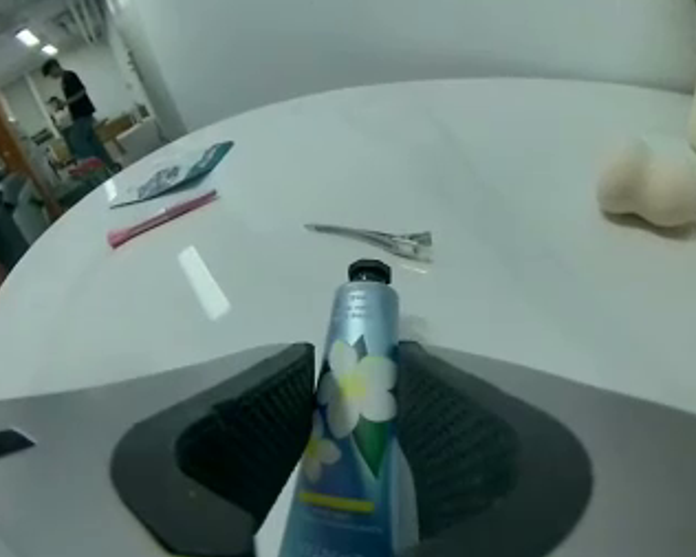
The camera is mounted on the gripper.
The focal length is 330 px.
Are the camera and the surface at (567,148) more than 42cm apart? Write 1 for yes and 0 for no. 0
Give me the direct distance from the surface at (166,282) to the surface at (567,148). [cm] 30.8cm.
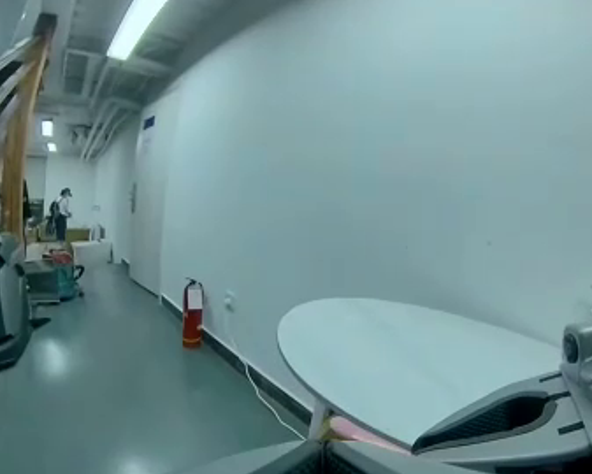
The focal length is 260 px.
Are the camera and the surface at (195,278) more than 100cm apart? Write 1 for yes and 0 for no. 1
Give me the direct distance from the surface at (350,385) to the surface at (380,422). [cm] 6.5cm.
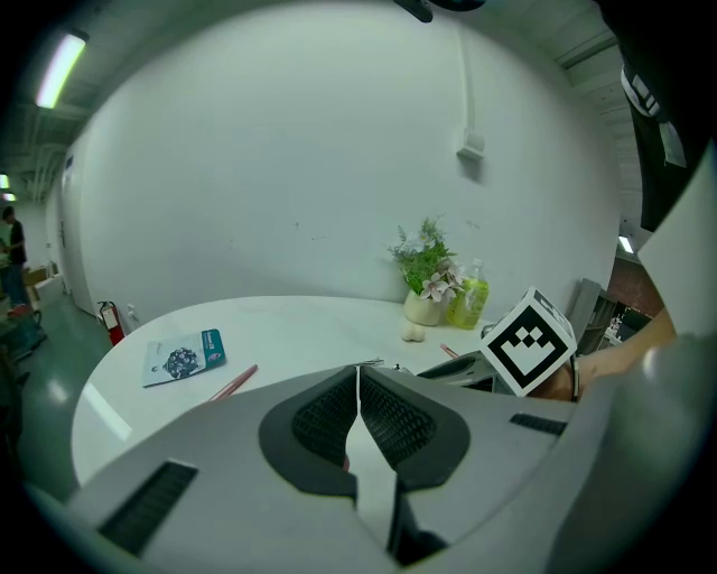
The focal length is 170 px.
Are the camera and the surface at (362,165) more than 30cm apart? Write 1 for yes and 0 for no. 1
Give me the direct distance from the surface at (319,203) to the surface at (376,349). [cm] 44.2cm.
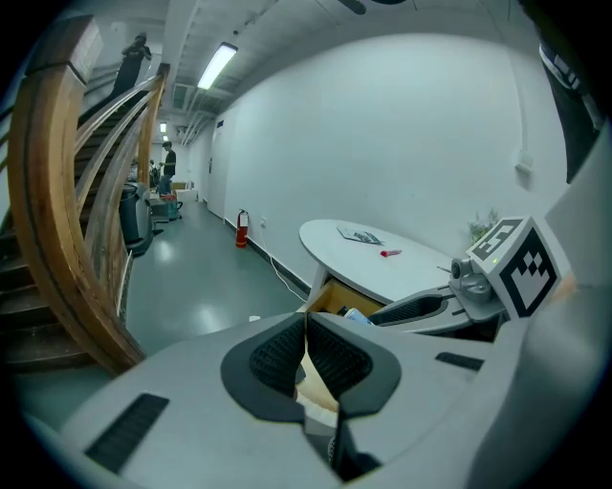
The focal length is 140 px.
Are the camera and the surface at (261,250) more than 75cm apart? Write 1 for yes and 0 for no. 1
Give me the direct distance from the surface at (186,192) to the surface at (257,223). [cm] 373.4cm.
